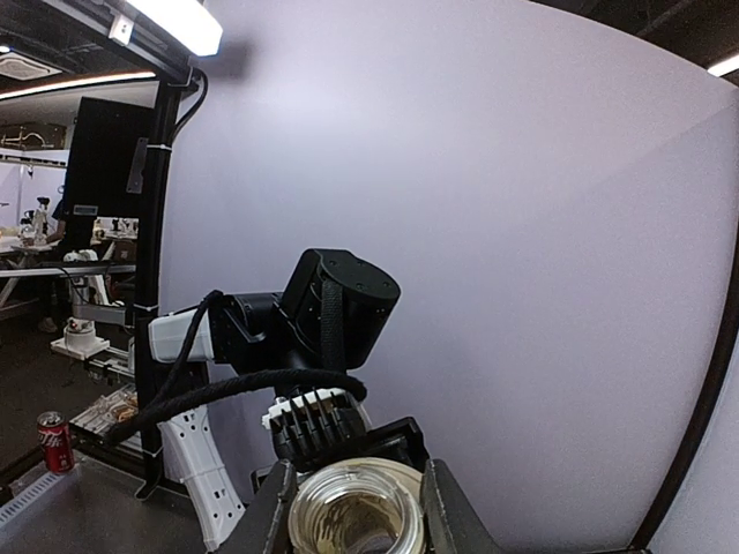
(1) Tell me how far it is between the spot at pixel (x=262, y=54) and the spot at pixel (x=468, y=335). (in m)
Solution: 0.513 meters
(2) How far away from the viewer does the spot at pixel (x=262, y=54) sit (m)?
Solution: 0.514 meters
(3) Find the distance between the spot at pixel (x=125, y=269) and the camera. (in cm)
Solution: 69.0 centimeters
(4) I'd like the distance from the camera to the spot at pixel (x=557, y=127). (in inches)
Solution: 19.6 inches
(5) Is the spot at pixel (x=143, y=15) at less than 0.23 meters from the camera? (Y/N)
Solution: N
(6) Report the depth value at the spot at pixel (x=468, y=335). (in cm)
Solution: 54.9 centimeters
